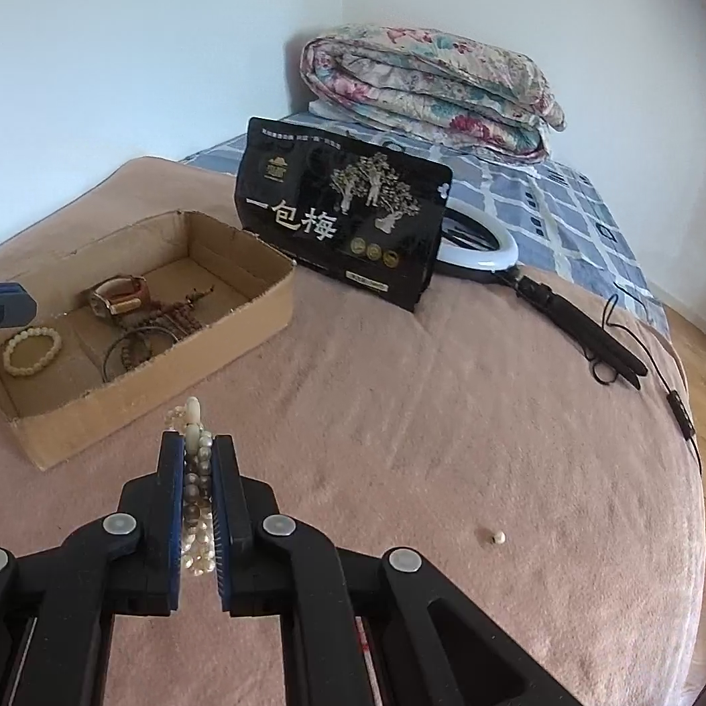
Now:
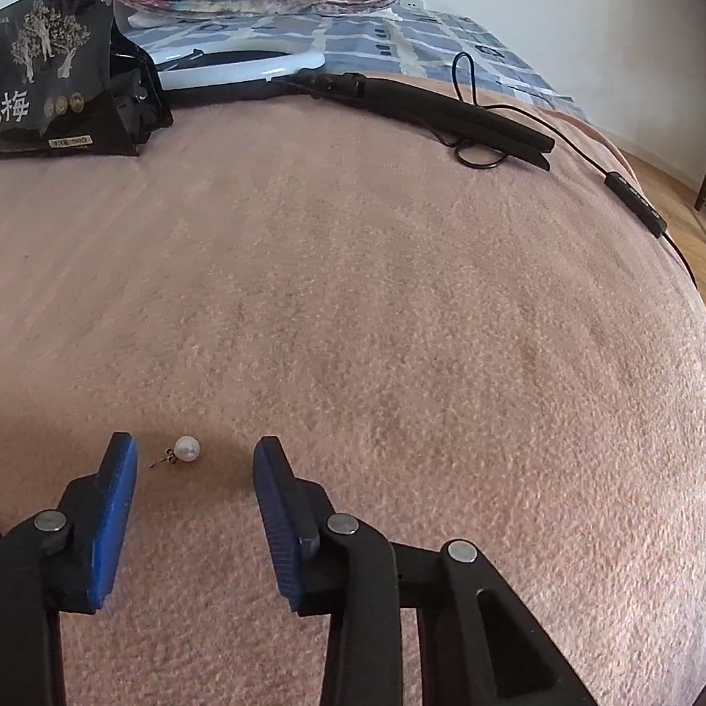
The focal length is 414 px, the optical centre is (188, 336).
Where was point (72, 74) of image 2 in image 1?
[393, 233]
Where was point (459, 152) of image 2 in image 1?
[594, 368]
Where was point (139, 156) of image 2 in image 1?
[415, 314]
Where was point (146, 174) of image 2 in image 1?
[432, 339]
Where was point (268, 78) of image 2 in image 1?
[493, 270]
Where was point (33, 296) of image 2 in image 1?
[391, 427]
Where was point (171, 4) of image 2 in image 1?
[354, 105]
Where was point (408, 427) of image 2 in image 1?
[568, 535]
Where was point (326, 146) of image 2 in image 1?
[531, 350]
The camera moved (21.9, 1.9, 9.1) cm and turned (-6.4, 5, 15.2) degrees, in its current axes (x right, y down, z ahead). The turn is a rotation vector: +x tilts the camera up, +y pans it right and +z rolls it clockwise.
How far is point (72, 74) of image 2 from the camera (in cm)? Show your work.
Same point in image 1: (393, 233)
Lens distortion: too large to triangulate
Depth ≈ 26.3 cm
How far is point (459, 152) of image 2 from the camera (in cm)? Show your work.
Same point in image 1: (594, 368)
Lens distortion: too large to triangulate
Depth ≈ 22.9 cm
